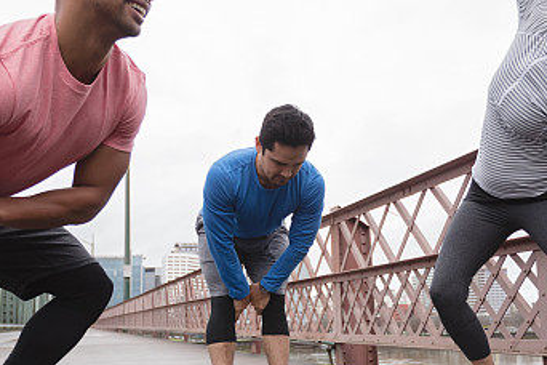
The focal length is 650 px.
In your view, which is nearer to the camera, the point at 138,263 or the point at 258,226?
the point at 258,226

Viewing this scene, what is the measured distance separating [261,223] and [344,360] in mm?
3536

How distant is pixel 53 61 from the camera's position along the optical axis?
5.51ft

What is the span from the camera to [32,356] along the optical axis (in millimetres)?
2258

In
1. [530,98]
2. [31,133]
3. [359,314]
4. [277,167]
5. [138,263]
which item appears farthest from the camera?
[138,263]

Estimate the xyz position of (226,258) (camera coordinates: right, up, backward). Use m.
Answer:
(-0.23, -0.39, -3.30)

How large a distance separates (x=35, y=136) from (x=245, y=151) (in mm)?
1720

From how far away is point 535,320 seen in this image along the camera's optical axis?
142 inches

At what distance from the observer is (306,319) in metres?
7.73

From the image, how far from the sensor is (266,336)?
341cm

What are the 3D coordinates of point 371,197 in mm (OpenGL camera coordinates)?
(985, -161, -6328)

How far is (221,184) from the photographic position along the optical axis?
3225 mm

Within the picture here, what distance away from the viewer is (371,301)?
6.04 meters

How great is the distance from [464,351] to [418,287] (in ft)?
7.58

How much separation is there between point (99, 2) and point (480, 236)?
187 cm

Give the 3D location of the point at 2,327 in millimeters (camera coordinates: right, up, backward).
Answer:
(-15207, -8302, -37520)

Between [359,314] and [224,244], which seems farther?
[359,314]

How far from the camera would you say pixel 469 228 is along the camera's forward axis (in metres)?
2.82

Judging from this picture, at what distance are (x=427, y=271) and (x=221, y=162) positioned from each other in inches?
97.4

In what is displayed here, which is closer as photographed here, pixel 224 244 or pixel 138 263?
pixel 224 244

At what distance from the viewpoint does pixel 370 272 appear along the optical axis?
6.02 metres

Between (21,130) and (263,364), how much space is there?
563cm

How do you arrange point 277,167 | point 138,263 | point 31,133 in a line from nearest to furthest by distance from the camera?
1. point 31,133
2. point 277,167
3. point 138,263
